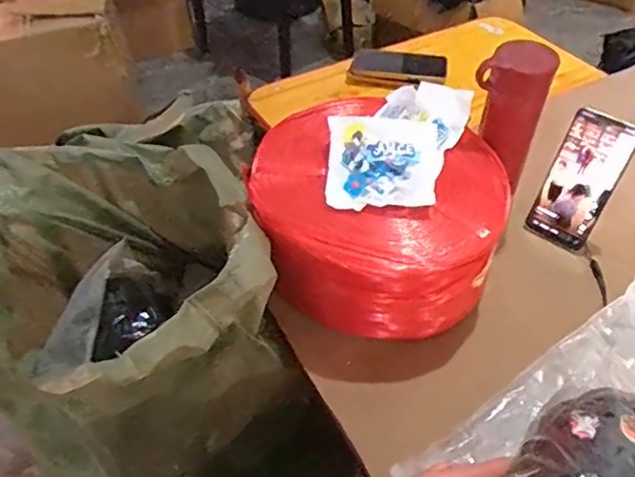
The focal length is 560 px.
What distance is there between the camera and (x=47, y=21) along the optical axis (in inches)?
59.15

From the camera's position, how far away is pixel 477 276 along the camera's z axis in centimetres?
56.7

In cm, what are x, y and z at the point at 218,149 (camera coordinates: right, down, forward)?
(-17.9, -16.3, 102.7)

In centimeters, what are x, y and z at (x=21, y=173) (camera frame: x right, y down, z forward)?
(-39.7, -8.7, 76.8)

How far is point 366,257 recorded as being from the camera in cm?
52.1

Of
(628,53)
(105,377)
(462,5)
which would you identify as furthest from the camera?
(462,5)

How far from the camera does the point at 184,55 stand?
2.24 m

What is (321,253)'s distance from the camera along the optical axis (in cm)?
53.5

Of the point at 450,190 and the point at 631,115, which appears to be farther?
the point at 631,115

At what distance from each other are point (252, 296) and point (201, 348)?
6.6 cm

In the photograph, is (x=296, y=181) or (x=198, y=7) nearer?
(x=296, y=181)

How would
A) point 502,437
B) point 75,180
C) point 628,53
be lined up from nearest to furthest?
1. point 502,437
2. point 75,180
3. point 628,53

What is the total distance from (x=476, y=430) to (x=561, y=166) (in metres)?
0.34

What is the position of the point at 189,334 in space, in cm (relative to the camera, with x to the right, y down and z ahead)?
(-11.5, 8.6, 50.8)

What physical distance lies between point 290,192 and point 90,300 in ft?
1.32

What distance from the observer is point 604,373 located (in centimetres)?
50.7

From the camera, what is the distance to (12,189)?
74.0 centimetres

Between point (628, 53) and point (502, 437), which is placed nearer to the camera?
point (502, 437)

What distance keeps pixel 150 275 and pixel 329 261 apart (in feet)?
1.54

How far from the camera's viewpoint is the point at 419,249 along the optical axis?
529 millimetres

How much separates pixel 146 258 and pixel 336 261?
1.508ft

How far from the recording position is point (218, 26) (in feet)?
7.26

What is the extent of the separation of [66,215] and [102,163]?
9.1cm
